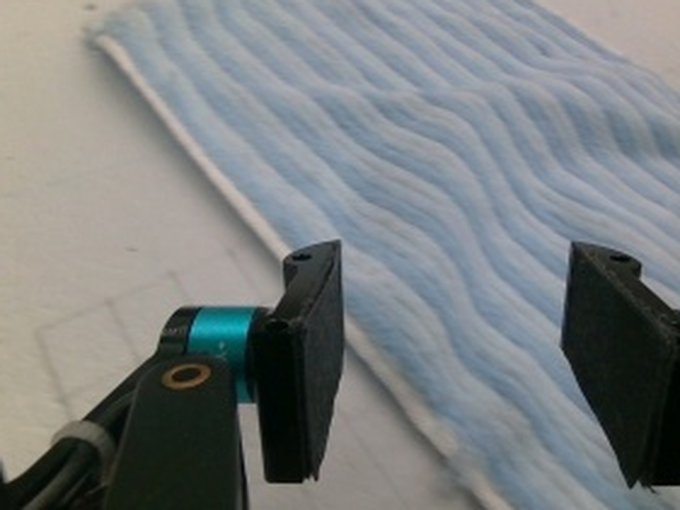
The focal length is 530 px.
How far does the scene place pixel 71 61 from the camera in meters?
0.244

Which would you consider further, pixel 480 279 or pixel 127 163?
pixel 127 163

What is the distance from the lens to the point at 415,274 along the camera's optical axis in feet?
0.604

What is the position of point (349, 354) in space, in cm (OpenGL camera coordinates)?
(0.3, -3.1, -16.3)

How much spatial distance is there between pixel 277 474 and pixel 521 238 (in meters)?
0.152

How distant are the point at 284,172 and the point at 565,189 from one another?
0.121 meters

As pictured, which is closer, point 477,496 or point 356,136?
point 477,496

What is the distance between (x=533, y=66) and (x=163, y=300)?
0.236 metres

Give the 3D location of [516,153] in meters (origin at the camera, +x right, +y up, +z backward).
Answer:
(0.082, 0.047, -0.236)

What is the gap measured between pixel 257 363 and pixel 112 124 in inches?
6.96

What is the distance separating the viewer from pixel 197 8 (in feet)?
0.935

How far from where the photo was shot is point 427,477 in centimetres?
14.0

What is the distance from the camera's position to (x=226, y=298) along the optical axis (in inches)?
6.78

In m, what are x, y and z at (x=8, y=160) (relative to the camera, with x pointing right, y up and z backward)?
(-0.117, 0.033, -0.202)

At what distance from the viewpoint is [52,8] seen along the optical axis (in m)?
0.268

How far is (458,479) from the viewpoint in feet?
0.461

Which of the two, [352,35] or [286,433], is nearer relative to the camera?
[286,433]

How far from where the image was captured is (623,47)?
31.8 centimetres

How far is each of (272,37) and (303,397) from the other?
240 millimetres

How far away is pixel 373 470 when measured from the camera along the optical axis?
14.1 centimetres

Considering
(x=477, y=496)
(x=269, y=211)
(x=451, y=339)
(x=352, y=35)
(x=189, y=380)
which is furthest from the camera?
(x=352, y=35)

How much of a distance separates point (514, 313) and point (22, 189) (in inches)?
6.86

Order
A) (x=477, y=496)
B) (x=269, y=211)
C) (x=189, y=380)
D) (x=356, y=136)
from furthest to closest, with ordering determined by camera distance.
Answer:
(x=356, y=136), (x=269, y=211), (x=477, y=496), (x=189, y=380)
